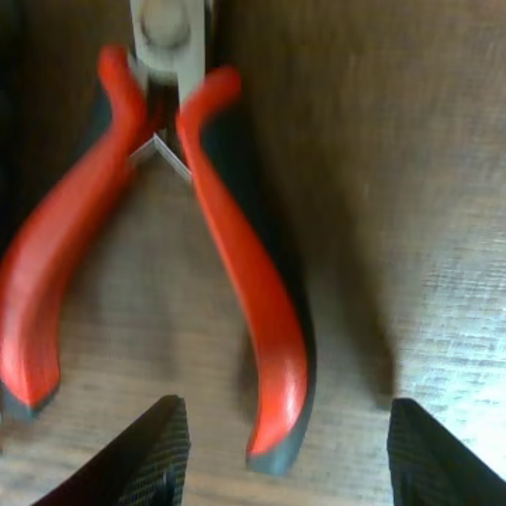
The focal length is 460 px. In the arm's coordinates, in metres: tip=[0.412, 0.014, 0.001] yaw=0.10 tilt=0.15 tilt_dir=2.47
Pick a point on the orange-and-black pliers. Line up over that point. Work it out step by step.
Orange-and-black pliers: pixel (51, 243)
Spot straight below the gripper: (281, 418)
Gap right in the picture ≈ -0.044 m
Gap up in the picture ≈ 0.037 m
Picture right, in the arm's axes = (cos(yaw), sin(yaw)) = (cos(0.10), sin(0.10)) = (0.995, 0.100)
Picture up, in the arm's axes = (-sin(yaw), cos(yaw)) = (-0.100, 0.995)
Move = gap right · picture right + gap up · picture up = -0.044 · (0.995, 0.100) + 0.037 · (-0.100, 0.995) = (-0.047, 0.032) m
Target = tip + move = (0.412, 0.014) + (-0.047, 0.032) = (0.365, 0.046) m
Length of the move = √((-0.047)² + 0.032²) = 0.057 m
Already lined up (within 0.02 m)? 0.057 ≥ 0.02, so no
